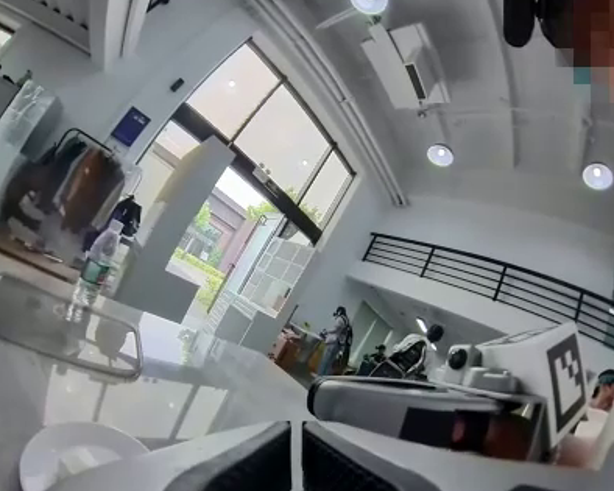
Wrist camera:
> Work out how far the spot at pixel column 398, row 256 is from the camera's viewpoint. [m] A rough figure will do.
4.9
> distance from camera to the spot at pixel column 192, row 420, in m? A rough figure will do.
0.3
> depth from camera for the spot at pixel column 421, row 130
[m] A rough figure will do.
4.8
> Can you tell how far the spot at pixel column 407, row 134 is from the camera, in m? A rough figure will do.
5.1
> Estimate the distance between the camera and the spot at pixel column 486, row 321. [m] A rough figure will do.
3.2
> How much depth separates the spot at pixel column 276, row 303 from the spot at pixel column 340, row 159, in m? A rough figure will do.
1.9
